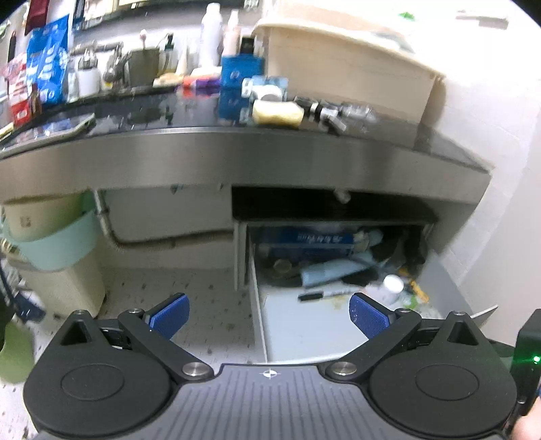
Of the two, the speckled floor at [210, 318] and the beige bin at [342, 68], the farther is the speckled floor.
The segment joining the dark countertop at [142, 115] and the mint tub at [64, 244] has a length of 460 millimetres.
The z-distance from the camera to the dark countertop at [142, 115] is 284 millimetres.
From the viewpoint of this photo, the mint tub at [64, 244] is 494 millimetres away.
